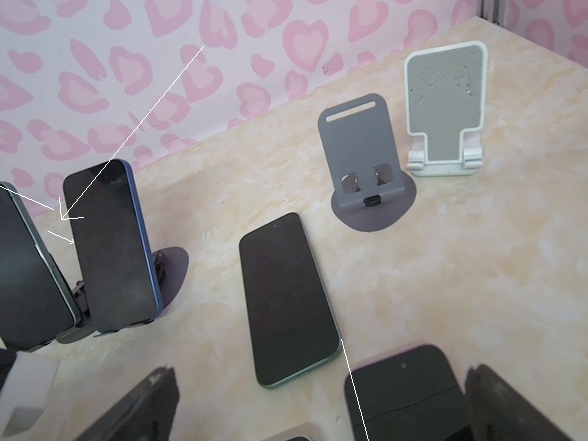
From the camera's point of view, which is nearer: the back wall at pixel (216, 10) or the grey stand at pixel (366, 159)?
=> grey stand
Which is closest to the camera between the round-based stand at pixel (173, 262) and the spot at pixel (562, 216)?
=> spot at pixel (562, 216)
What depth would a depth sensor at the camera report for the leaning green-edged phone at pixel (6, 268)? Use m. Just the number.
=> 0.308
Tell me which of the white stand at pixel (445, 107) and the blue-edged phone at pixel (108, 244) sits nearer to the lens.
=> white stand
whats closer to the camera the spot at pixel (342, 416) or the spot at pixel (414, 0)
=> spot at pixel (342, 416)
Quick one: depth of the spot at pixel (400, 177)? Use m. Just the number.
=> 0.248
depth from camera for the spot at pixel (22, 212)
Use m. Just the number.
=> 0.304
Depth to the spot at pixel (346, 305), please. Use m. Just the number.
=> 0.249
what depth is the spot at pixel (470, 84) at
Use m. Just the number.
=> 0.243
